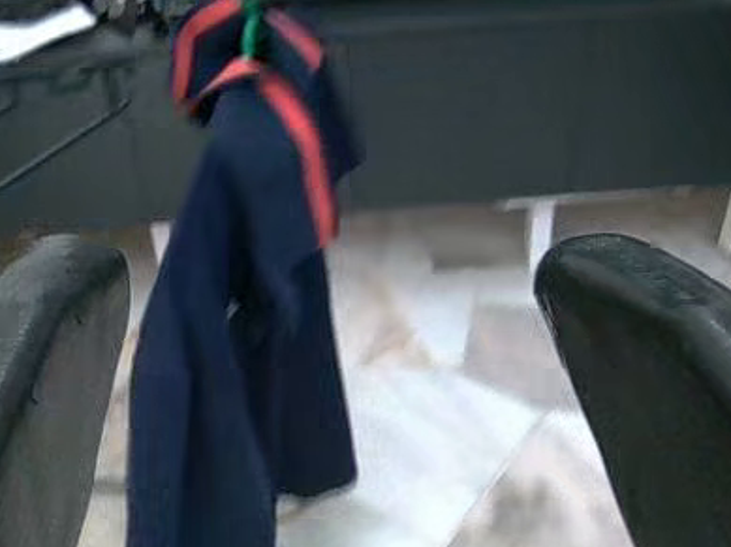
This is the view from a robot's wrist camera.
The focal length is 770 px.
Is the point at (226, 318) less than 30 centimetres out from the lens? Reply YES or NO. NO
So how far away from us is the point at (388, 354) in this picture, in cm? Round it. around 132 centimetres
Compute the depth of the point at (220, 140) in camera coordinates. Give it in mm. around 501 millimetres
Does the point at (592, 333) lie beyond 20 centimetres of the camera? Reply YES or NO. NO
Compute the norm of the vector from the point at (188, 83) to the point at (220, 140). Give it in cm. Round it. around 5 centimetres
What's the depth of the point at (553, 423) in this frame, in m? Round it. around 1.19 metres
